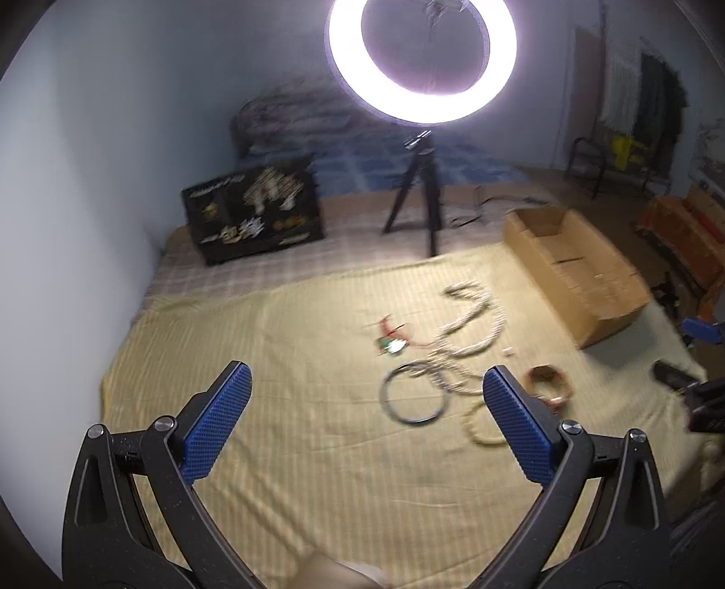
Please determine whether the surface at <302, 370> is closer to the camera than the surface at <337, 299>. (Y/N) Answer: Y
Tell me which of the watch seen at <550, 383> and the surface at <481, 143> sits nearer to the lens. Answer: watch seen at <550, 383>
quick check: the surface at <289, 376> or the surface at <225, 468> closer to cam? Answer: surface at <225, 468>
